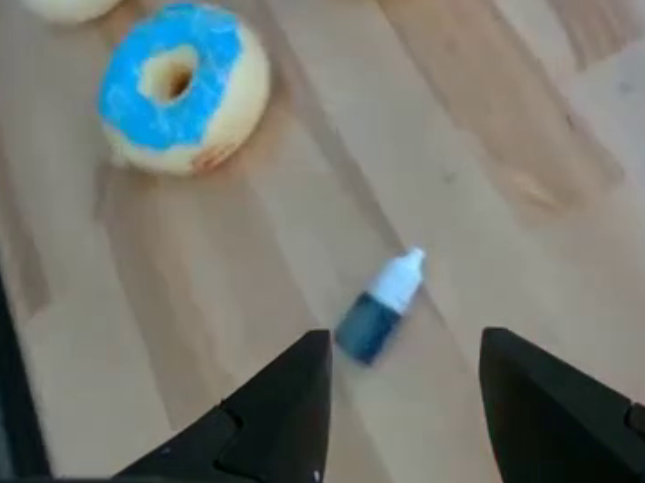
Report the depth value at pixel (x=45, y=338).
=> 0.290 m
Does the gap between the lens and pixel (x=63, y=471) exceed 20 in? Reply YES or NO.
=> NO
